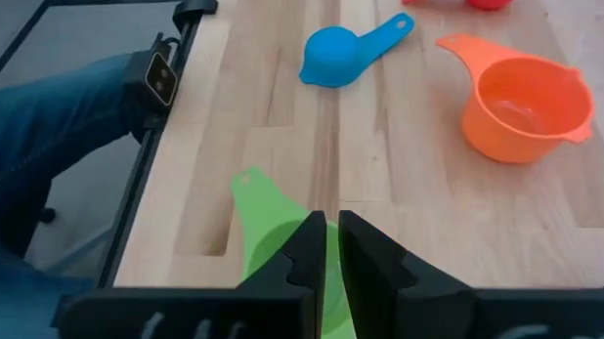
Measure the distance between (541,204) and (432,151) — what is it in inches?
3.63

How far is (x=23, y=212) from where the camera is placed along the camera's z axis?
0.613 metres

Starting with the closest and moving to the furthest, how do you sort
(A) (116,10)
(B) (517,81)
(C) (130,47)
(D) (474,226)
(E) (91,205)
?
(D) (474,226) → (B) (517,81) → (E) (91,205) → (C) (130,47) → (A) (116,10)

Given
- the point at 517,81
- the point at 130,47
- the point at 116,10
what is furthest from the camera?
the point at 116,10

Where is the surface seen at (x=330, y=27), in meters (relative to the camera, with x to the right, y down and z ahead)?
(0.030, -0.147, 0.330)

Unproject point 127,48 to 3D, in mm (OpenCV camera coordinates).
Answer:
(-922, -640, 1660)

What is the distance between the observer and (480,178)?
0.883ft

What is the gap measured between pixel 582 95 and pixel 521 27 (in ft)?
0.483

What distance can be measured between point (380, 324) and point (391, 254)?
0.049ft

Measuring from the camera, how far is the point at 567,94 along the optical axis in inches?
9.99

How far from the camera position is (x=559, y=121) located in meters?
0.260

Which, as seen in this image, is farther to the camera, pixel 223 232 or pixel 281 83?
pixel 281 83

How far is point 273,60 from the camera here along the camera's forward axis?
1.187 feet

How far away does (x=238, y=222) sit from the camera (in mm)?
268

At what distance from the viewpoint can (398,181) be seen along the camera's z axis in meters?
0.274

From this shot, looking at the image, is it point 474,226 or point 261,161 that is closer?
point 474,226

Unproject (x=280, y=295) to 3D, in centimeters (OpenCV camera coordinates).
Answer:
(-0.2, 1.4, 3.5)

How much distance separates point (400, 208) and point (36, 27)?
2408 mm

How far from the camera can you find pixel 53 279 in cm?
43.6

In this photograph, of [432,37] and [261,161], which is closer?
[261,161]

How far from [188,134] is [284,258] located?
0.923ft

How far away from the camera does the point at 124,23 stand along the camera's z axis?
1.761 meters

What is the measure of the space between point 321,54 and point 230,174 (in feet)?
0.487
